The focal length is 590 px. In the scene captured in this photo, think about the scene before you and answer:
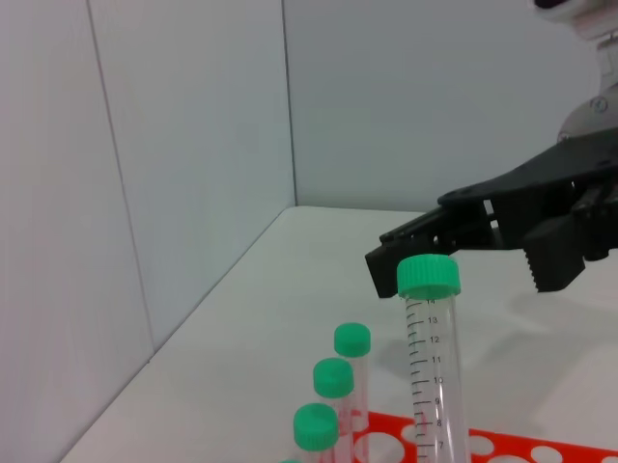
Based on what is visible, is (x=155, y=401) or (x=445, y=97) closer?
(x=155, y=401)

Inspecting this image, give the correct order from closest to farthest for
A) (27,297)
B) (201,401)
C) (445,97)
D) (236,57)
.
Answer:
(27,297) < (201,401) < (236,57) < (445,97)

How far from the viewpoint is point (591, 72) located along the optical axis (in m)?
0.65

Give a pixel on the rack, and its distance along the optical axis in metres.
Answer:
(502, 449), 0.334 metres

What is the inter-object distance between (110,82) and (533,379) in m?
0.39

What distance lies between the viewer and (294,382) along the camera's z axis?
476 millimetres

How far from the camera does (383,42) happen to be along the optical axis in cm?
69.8

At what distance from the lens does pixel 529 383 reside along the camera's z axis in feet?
1.52

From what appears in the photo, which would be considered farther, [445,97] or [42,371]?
[445,97]

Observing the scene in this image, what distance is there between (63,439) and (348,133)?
0.49 m

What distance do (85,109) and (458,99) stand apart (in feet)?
1.49

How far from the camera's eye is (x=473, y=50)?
675mm

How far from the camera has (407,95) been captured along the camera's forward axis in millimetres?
717

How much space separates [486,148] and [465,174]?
1.59 inches

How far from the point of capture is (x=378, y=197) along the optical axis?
786 millimetres

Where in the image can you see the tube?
(434, 367)

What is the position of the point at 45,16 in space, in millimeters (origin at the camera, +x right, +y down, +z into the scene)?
(-154, -131, 357)

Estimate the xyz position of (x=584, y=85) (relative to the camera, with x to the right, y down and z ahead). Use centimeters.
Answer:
(31.2, -16.5, 65.7)

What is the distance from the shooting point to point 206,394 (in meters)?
0.47
